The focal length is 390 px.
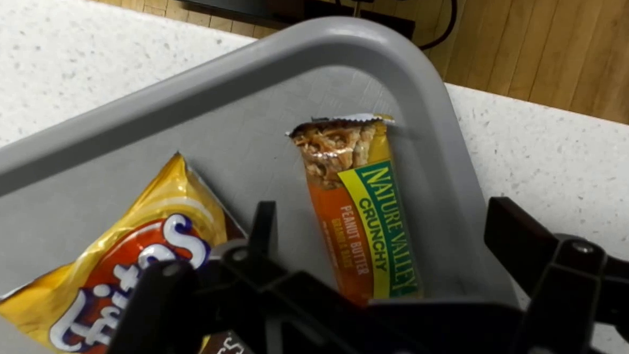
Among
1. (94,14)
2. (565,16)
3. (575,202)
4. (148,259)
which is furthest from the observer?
(565,16)

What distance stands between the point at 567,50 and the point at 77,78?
3.802 ft

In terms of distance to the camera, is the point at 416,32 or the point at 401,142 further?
the point at 416,32

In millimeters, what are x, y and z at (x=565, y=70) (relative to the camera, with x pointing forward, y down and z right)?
(1022, -279, 653)

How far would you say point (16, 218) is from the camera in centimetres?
20.6

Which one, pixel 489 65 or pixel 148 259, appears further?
pixel 489 65

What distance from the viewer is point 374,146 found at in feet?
0.59

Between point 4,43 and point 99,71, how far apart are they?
0.160ft

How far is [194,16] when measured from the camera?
3.284 ft

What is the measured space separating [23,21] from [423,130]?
0.682 feet

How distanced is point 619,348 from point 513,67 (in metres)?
0.94

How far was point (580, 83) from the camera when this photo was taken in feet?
3.37

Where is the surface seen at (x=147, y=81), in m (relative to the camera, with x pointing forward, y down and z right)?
(0.198, -0.049, -0.086)

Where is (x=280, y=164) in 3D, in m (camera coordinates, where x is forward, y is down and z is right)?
(0.204, -0.006, -0.018)

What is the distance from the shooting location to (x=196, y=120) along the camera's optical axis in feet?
0.66

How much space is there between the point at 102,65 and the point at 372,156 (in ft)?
0.47

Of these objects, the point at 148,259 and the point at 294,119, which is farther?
the point at 294,119

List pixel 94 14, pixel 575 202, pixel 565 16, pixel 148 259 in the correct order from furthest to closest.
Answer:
pixel 565 16 → pixel 575 202 → pixel 94 14 → pixel 148 259

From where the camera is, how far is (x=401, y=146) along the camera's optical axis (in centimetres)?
20.4

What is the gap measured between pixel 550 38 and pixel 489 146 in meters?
1.01

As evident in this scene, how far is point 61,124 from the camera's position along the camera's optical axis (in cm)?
18.4

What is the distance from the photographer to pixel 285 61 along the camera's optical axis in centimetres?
18.5

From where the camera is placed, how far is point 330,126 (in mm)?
184
